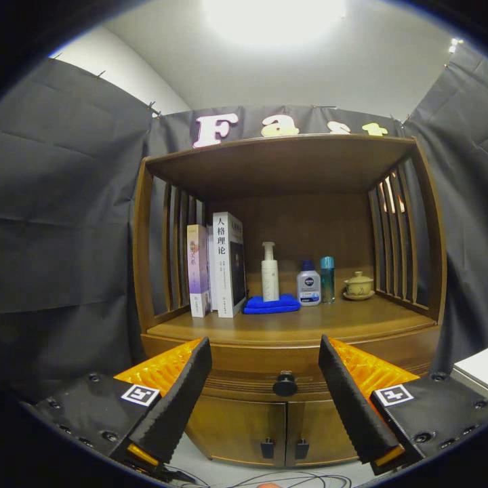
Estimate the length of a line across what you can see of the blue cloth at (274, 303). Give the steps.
Actual size: about 12.6 cm
Edge pixels: (245, 306), (298, 301)
Size in pixels = sqrt((298 - 245)^2 + (306 - 301)^2) = 53 px
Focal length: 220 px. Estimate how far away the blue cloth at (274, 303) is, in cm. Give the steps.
Distance from the camera = focal length * actual size / size in pixels = 220 * 12.6 / 53 = 52.3 cm
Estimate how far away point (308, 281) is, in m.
0.55
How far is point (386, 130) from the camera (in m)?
1.31
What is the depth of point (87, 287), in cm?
64.4
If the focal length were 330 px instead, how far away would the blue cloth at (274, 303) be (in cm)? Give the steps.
Distance from the camera = focal length * actual size / size in pixels = 330 * 12.6 / 53 = 78.5 cm
